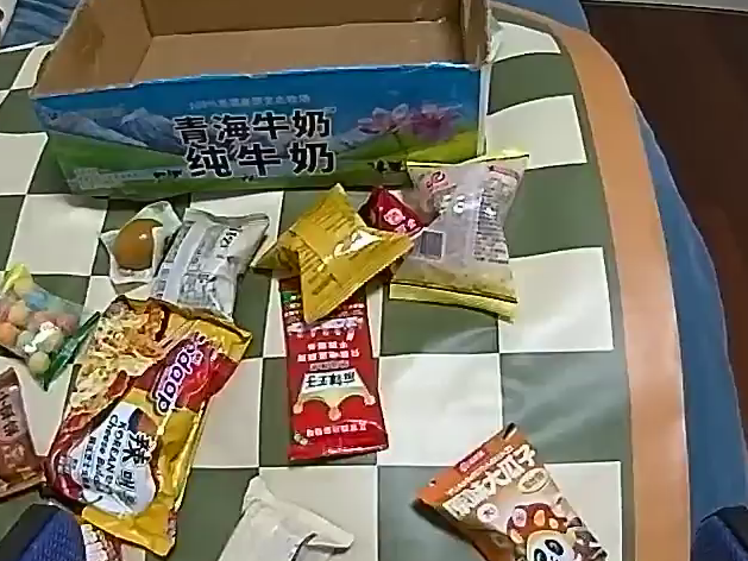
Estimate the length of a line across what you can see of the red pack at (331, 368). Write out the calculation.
Physical span ≈ 5.9 cm
Opposite edges: (287, 371), (376, 366)
Span in the image = sqrt((376 - 287)^2 + (371 - 366)^2) = 89 px
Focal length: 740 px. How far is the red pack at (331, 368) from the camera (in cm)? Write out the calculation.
Depth = focal length * physical span / span in the image = 740 * 5.9 / 89 = 49.1 cm
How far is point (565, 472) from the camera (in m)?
0.441
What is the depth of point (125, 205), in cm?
56.4
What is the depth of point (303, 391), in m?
0.475
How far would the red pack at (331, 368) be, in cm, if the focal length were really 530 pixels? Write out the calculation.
Depth = focal length * physical span / span in the image = 530 * 5.9 / 89 = 35.1 cm
